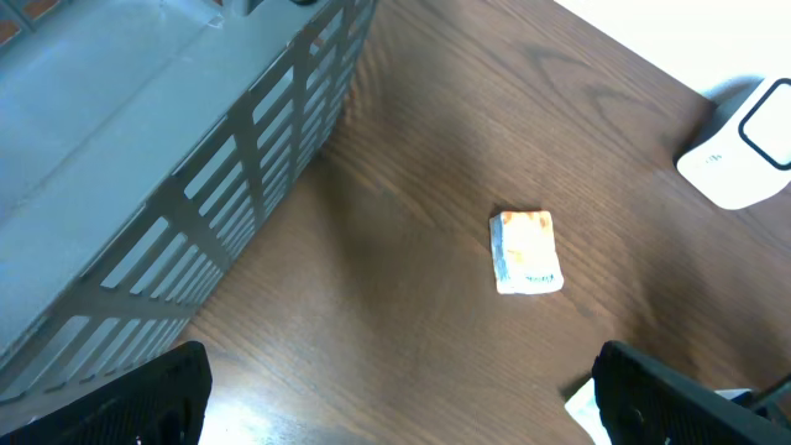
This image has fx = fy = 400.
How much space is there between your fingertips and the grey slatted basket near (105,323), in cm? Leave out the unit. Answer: 12.1
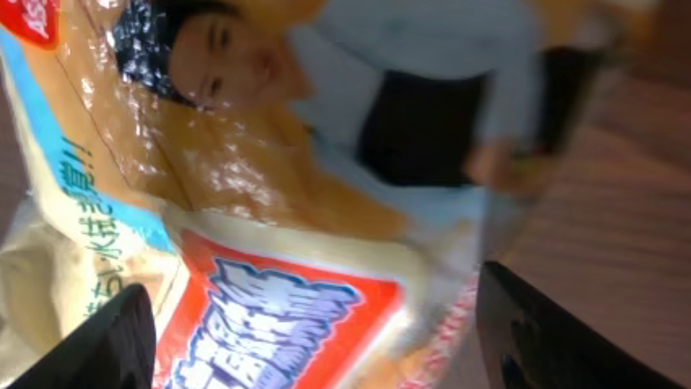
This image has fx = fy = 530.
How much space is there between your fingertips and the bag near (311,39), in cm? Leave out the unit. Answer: 5.0
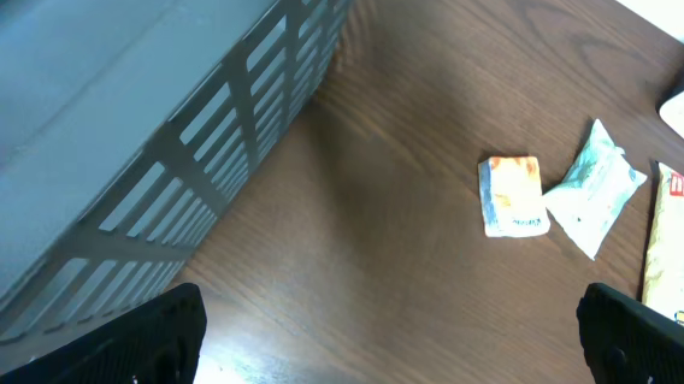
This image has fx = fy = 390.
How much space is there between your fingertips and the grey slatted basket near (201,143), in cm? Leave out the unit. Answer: 10.8
